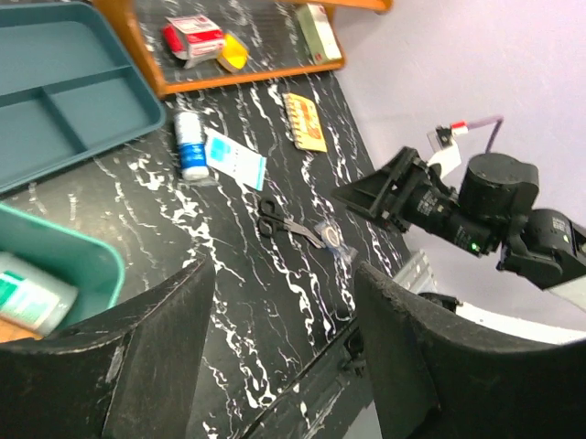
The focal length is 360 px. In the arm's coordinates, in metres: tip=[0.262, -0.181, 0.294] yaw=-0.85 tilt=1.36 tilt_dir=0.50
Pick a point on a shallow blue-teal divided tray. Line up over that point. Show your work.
Shallow blue-teal divided tray: at (76, 98)
Going straight down, the gripper lands at: (75, 322)
Gap right in the image ≈ -0.050 m
Gap up in the image ≈ 0.231 m
Image right, in the arm's axes = (cos(yaw), sin(yaw)) = (cos(-0.85), sin(-0.85)) = (0.660, -0.751)
Image up, in the arm's axes = (-sin(yaw), cos(yaw)) = (0.751, 0.660)
Move = gap right × image right + gap up × image up = -0.050 × (0.660, -0.751) + 0.231 × (0.751, 0.660) = (0.140, 0.190) m
New position = tip + move = (0.262, -0.181) + (0.140, 0.190) = (0.402, 0.009) m
Length of the move = √(0.140² + 0.190²) = 0.236 m
Already lined up (within 0.02 m)? 0.236 ≥ 0.02, so no
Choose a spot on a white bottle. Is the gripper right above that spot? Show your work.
White bottle: at (188, 121)
Going straight down, the gripper lands at: (75, 322)
Gap right in the image ≈ 0.068 m
Gap up in the image ≈ 0.252 m
Image right, in the arm's axes = (cos(yaw), sin(yaw)) = (cos(-0.85), sin(-0.85)) = (0.660, -0.751)
Image up, in the arm's axes = (-sin(yaw), cos(yaw)) = (0.751, 0.660)
Move = gap right × image right + gap up × image up = 0.068 × (0.660, -0.751) + 0.252 × (0.751, 0.660) = (0.234, 0.115) m
New position = tip + move = (0.262, -0.181) + (0.234, 0.115) = (0.496, -0.066) m
Length of the move = √(0.234² + 0.115²) = 0.261 m
Lined up (within 0.02 m)? 0.261 ≥ 0.02, so no
